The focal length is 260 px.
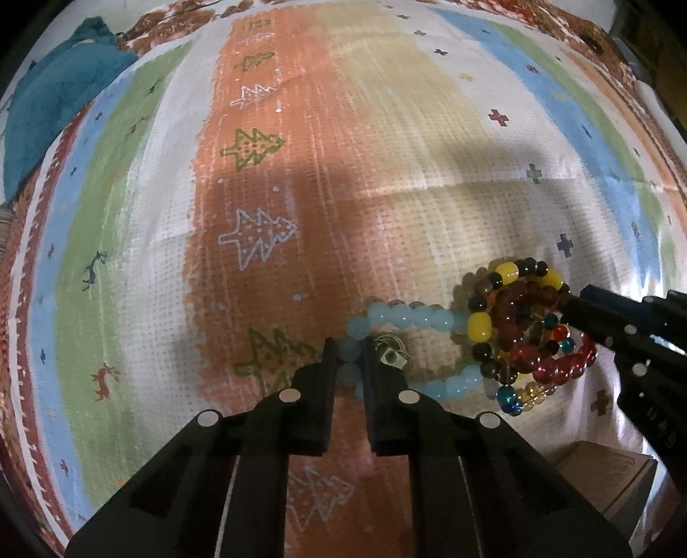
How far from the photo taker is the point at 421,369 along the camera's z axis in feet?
0.377

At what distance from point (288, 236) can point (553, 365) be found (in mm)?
143

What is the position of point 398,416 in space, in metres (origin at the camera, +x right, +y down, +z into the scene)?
(0.015, 0.040, 0.072)

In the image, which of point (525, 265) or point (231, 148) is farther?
point (231, 148)

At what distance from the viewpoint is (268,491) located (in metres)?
0.043

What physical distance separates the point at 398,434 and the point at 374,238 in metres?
0.093

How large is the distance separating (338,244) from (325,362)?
0.060 metres

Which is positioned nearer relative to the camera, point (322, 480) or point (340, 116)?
point (322, 480)

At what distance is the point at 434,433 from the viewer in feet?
0.200

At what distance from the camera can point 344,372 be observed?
0.369 feet

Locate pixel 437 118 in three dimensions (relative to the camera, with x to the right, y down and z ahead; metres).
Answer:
(0.064, -0.118, 0.155)

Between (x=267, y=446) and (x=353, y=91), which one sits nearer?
(x=267, y=446)

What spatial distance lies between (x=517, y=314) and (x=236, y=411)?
0.476 feet

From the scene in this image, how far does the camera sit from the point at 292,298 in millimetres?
122

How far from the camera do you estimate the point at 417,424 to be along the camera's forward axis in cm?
6.6

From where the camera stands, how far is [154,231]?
13.2 centimetres

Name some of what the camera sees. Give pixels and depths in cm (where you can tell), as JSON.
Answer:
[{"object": "brown cardboard box", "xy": [605, 476]}, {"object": "light blue bead bracelet", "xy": [412, 316]}, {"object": "striped patterned cloth", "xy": [258, 214], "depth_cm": 13.4}, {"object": "small metal charm", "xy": [388, 353], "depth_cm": 11.4}, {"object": "teal cloth", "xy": [55, 102]}]

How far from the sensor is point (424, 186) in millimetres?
140
